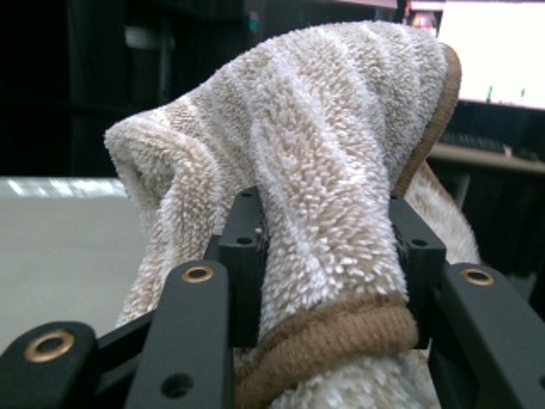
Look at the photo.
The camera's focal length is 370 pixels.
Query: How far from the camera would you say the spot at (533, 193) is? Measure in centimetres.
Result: 175.2 cm
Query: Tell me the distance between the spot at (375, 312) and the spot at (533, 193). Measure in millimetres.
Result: 2106 mm
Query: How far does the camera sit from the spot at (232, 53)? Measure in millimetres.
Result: 1524 mm
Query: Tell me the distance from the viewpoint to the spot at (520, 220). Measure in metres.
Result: 1.806 m
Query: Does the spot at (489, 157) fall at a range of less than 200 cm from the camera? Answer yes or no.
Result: Yes
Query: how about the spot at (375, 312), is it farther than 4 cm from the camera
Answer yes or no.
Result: Yes
